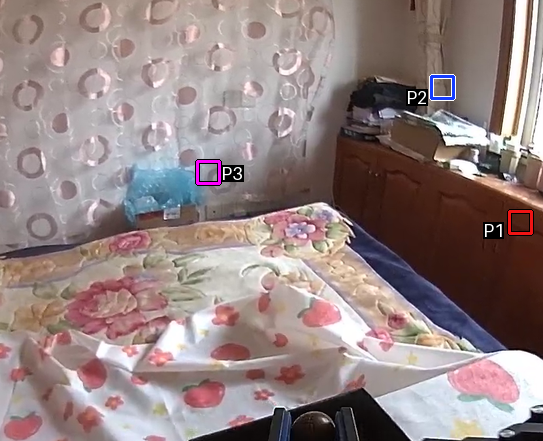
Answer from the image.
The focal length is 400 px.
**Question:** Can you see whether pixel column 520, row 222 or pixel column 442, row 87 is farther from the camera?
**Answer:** pixel column 442, row 87

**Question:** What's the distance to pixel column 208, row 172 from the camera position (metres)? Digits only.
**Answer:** 2.06

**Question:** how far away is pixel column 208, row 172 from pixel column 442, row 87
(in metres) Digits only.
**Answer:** 1.31

